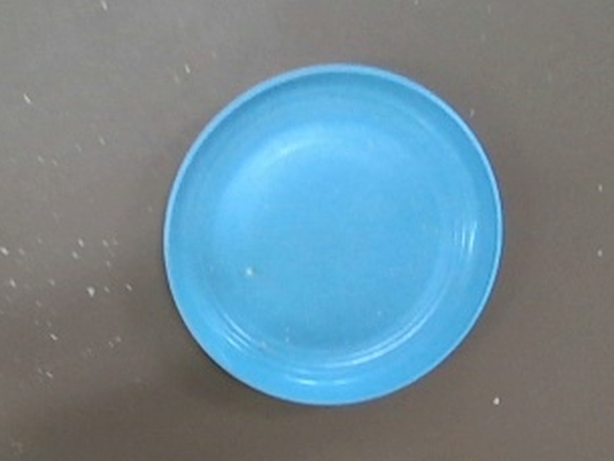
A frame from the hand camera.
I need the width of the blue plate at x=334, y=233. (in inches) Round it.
8 in.
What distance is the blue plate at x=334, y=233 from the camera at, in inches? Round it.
18 in.
